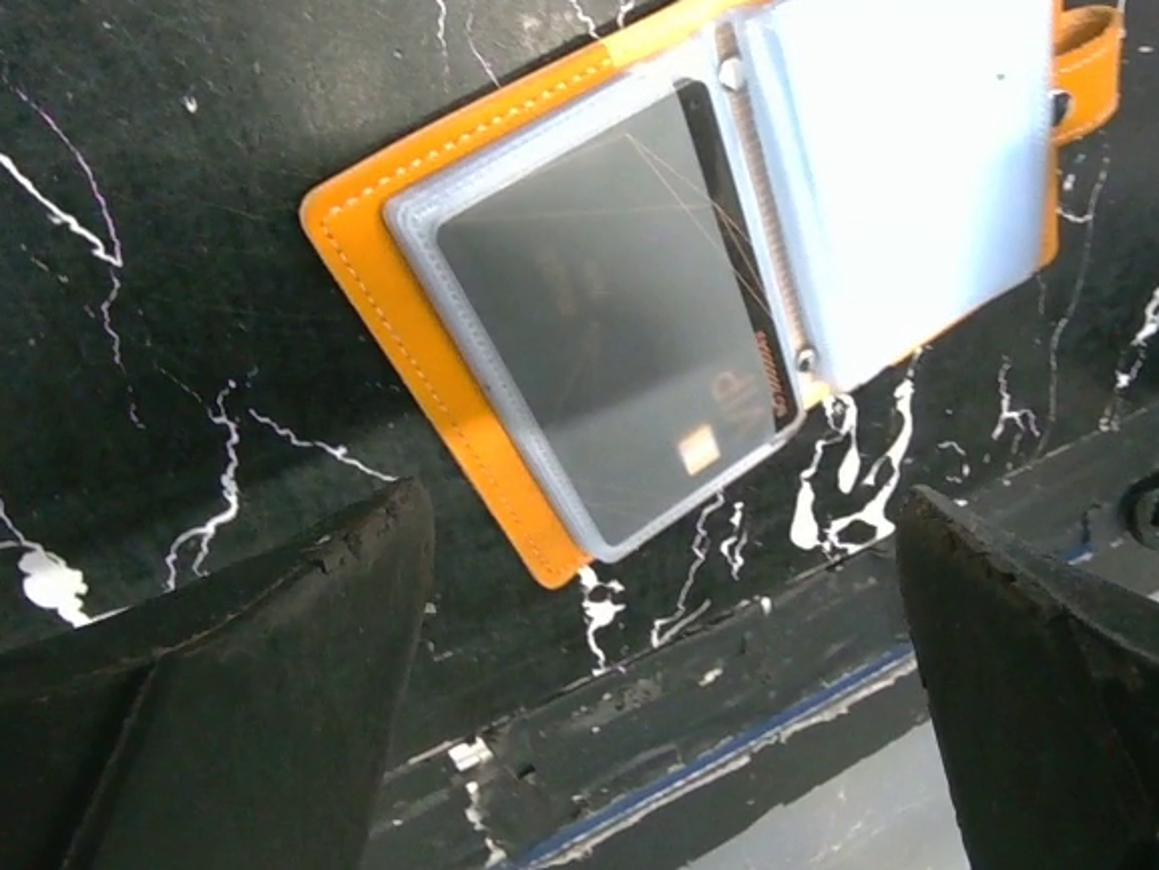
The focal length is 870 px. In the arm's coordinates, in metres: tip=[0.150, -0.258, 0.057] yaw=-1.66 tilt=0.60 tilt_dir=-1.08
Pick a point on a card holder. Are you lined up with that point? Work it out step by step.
Card holder: at (669, 238)
Going straight down, the gripper lands at: (587, 414)
Error right in the image ≈ 0.018 m
Error up in the image ≈ 0.034 m
Image right, in the arm's axes = (cos(yaw), sin(yaw)) = (cos(-1.66), sin(-1.66)) = (-0.089, -0.996)
Image up, in the arm's axes = (-sin(yaw), cos(yaw)) = (0.996, -0.089)
Move = error right × image right + error up × image up = 0.018 × (-0.089, -0.996) + 0.034 × (0.996, -0.089) = (0.032, -0.021) m
Goal = tip + move = (0.150, -0.258) + (0.032, -0.021) = (0.182, -0.279) m
Length of the move = √(0.032² + (-0.021)²) = 0.038 m
Lined up (within 0.02 m)? 0.038 ≥ 0.02, so no
